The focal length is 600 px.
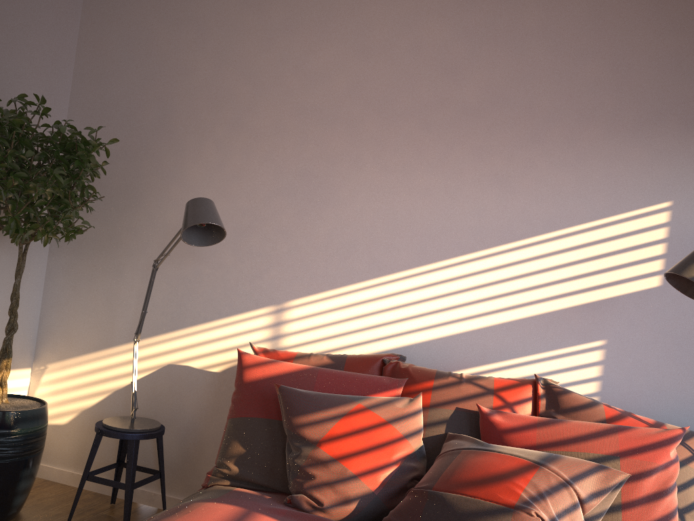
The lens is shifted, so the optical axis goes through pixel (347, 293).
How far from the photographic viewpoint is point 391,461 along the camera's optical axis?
214 cm

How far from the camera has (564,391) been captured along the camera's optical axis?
2.51m

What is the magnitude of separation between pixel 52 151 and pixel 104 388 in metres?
1.33

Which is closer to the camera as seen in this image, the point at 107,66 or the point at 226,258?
the point at 226,258

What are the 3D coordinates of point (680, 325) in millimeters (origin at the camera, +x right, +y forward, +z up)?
(1447, 2606, -141)

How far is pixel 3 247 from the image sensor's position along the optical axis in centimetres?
324

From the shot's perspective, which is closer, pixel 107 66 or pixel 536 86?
pixel 536 86

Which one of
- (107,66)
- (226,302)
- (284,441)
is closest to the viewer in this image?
(284,441)

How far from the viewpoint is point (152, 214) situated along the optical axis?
3.37 meters

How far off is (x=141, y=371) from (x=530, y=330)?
2081 millimetres

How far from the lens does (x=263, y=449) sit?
230 cm

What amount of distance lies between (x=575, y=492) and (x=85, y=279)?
2.83m

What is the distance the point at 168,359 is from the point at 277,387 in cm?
119

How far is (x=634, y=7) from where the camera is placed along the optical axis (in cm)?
272

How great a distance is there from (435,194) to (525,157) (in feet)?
1.48

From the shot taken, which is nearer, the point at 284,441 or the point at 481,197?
the point at 284,441

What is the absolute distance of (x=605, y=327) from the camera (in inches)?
106

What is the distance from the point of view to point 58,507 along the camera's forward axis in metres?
3.09

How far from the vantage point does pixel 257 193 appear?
10.5ft

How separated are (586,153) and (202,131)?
78.2 inches

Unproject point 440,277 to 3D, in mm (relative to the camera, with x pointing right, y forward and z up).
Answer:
(451, 2903, 76)

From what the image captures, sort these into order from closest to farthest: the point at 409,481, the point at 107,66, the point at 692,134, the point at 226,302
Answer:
the point at 409,481 → the point at 692,134 → the point at 226,302 → the point at 107,66

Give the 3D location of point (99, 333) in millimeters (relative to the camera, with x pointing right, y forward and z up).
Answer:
(-1414, 3426, -227)
